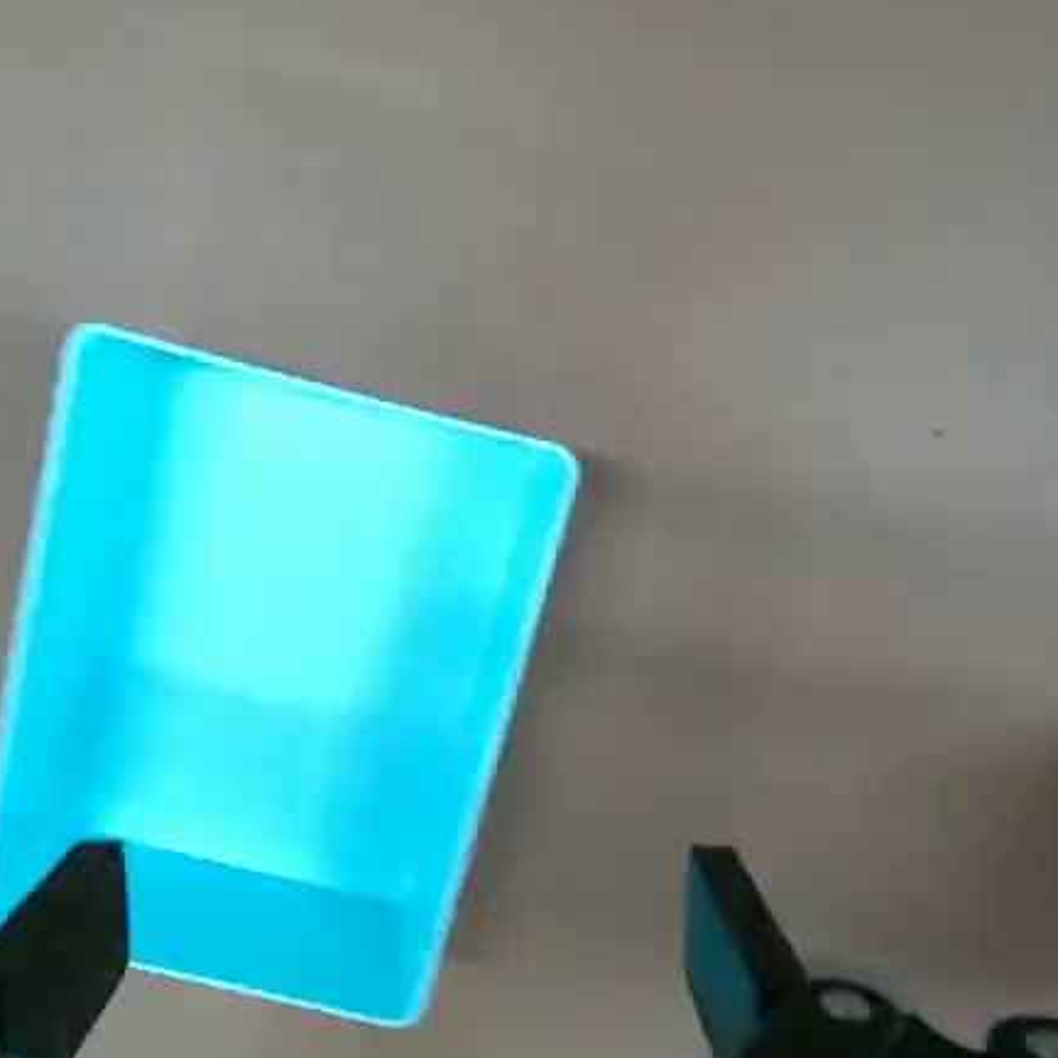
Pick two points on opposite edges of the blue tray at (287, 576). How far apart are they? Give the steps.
Actual span ≈ 33.2 cm
Edge pixels: (181, 976), (328, 387)
Span in pixels = √((328 - 181)² + (976 - 387)²) = 607 px
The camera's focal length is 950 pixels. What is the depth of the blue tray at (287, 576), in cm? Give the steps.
Distance from the camera = focal length · actual span / span in pixels = 950 · 33.2 / 607 = 52.0 cm
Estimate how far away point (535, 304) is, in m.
0.532
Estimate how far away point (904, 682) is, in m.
0.579
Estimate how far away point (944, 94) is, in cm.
51.1
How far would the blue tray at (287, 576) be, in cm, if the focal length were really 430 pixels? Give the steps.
Distance from the camera = focal length · actual span / span in pixels = 430 · 33.2 / 607 = 23.5 cm
